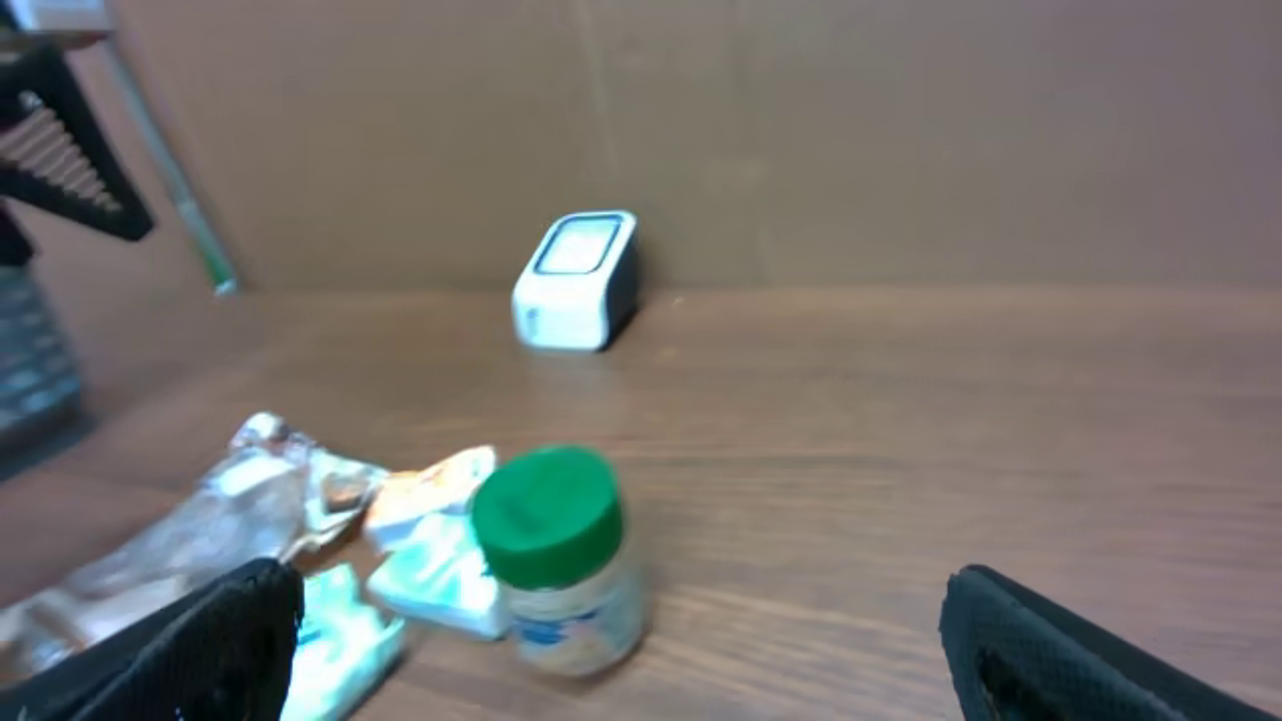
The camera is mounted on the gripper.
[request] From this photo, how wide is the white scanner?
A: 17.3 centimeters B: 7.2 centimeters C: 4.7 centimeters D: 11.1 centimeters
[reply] D
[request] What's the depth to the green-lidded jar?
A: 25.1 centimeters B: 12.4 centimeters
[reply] A
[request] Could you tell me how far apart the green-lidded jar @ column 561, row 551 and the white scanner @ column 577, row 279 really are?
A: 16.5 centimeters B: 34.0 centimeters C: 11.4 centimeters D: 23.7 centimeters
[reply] B
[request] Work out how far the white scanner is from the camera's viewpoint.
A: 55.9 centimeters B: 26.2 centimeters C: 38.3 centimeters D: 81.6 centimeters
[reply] A
